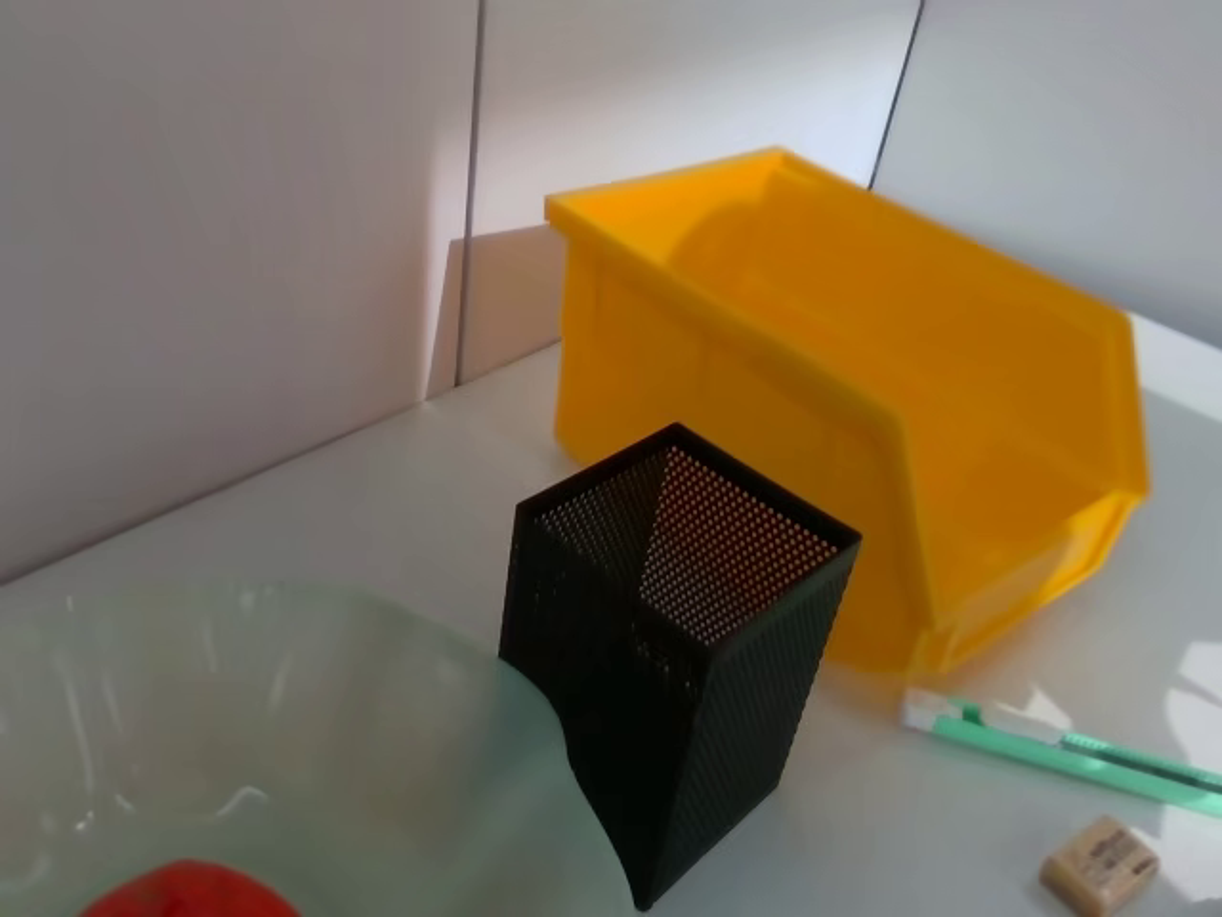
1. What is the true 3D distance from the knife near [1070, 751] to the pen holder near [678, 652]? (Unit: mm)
191 millimeters
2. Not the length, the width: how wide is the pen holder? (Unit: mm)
96 millimeters
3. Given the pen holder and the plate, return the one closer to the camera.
the pen holder
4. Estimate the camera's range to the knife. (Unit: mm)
409 millimeters
